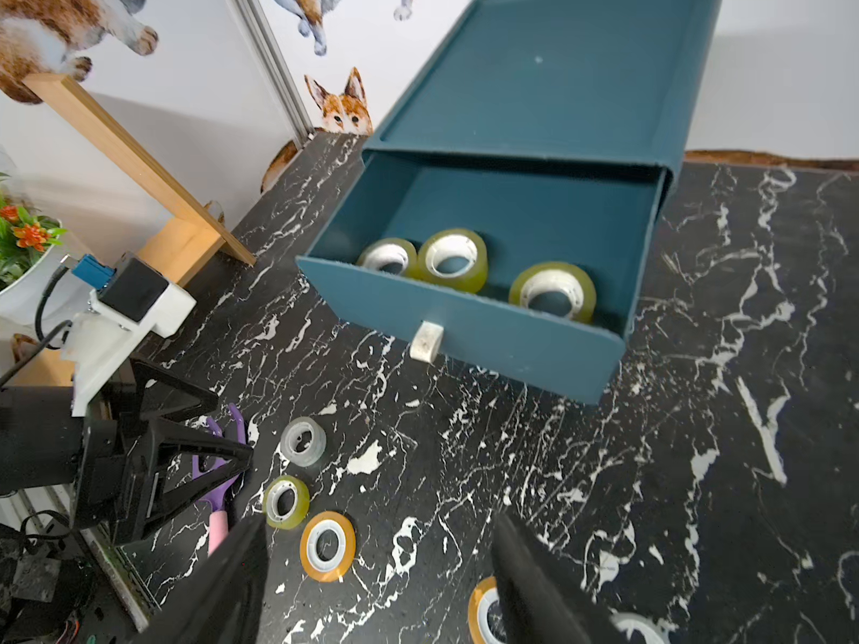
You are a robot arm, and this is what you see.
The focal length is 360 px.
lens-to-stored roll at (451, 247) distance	26.3 cm
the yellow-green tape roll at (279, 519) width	5.0 cm
